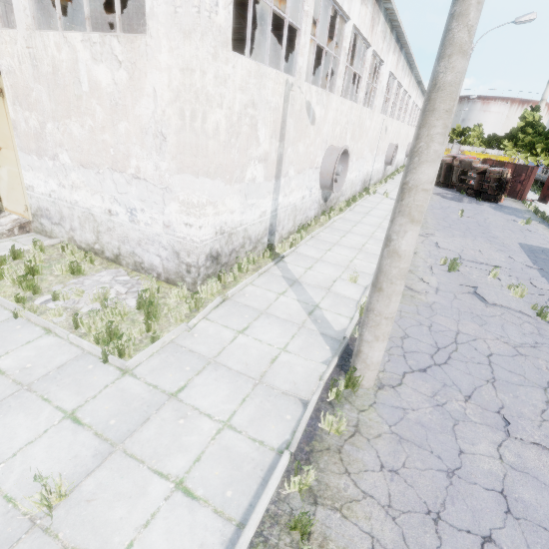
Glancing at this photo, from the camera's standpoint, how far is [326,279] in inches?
374

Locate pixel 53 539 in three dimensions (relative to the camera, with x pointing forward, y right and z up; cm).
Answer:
(353, -229, -275)

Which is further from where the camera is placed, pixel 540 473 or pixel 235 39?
pixel 235 39

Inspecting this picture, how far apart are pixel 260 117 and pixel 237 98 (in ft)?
3.81

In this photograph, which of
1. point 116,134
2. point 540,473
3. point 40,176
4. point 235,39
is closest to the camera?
point 540,473

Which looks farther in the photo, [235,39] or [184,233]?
[235,39]

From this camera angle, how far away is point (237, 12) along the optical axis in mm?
18631

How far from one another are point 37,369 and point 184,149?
4.83 m

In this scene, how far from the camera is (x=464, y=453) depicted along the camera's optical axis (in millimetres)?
4814

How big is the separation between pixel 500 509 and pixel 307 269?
280 inches

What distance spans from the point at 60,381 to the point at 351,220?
13.8 m

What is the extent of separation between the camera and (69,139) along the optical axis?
27.0ft

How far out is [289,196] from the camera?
11.5 meters

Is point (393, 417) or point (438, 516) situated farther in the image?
point (393, 417)

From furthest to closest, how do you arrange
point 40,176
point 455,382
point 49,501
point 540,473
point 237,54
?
point 40,176 → point 237,54 → point 455,382 → point 540,473 → point 49,501

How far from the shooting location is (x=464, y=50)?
3.55 metres

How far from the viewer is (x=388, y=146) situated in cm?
2817

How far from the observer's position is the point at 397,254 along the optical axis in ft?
15.4

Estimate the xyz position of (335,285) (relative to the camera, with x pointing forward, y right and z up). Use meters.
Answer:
(9.19, 1.79, -0.32)

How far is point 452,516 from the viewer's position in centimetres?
402

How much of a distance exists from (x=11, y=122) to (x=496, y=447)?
13414mm

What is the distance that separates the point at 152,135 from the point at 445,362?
7.98m

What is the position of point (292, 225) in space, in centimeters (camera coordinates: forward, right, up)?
(1256, 75, 198)
